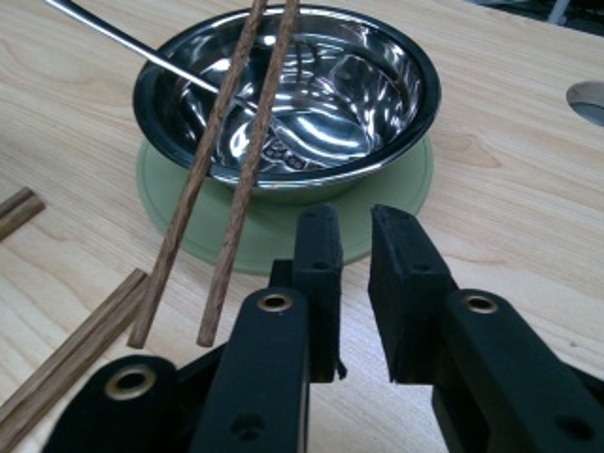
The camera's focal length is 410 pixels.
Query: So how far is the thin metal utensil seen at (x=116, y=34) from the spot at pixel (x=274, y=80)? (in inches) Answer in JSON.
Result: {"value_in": 3.0}
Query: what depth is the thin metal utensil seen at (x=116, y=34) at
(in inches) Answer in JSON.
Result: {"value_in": 7.5}
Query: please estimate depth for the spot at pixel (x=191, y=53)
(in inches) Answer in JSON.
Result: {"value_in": 8.4}
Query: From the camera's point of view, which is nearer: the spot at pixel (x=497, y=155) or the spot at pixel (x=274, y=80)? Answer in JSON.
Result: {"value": "spot at pixel (x=274, y=80)"}
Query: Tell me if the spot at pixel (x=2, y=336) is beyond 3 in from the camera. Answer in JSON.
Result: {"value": true}
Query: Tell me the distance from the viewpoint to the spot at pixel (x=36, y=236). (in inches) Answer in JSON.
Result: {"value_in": 8.0}
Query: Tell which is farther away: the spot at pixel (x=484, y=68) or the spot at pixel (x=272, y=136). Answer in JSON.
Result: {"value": "spot at pixel (x=484, y=68)"}
